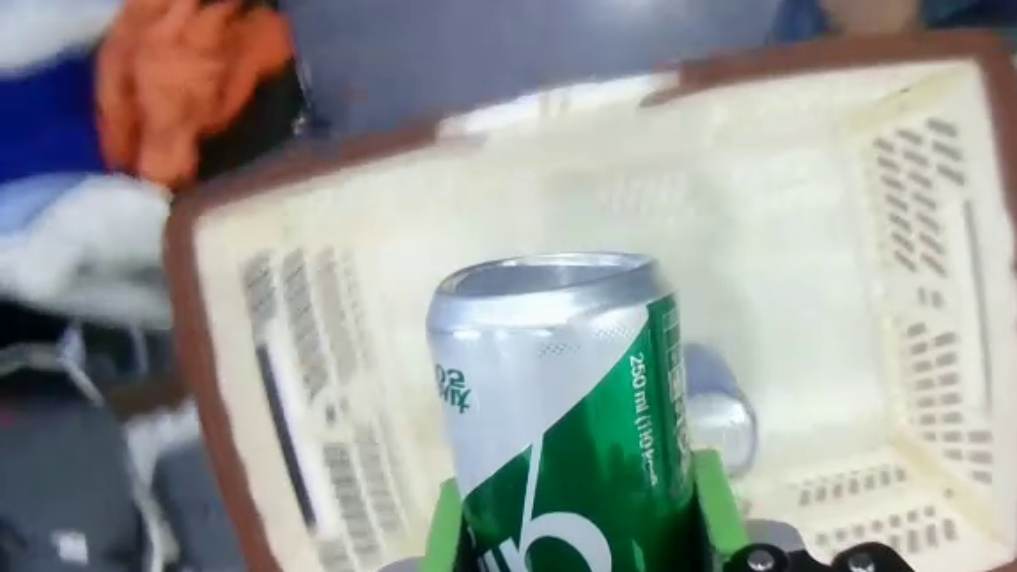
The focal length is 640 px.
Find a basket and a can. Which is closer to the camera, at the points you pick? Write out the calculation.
Basket: at (833, 202), depth ~ 40.5 cm
Can: at (557, 346), depth ~ 11.0 cm
Compare the depths: 11.0 < 40.5
Closer: can
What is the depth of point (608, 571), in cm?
11.6
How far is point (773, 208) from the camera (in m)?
0.411
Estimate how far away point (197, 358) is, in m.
0.268
